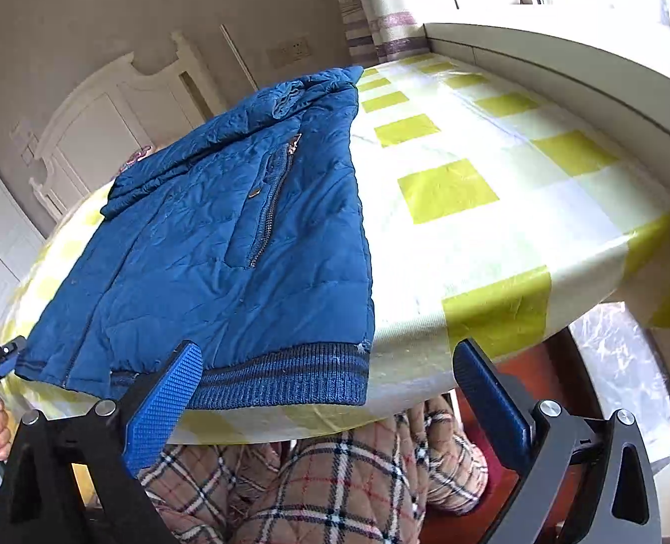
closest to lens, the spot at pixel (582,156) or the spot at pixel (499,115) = spot at pixel (582,156)
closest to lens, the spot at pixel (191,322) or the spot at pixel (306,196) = spot at pixel (191,322)
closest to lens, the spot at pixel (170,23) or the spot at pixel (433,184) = spot at pixel (433,184)
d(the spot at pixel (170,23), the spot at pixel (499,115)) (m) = 1.386
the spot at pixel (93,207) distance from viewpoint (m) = 0.589
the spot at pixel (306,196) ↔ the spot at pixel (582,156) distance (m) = 0.197
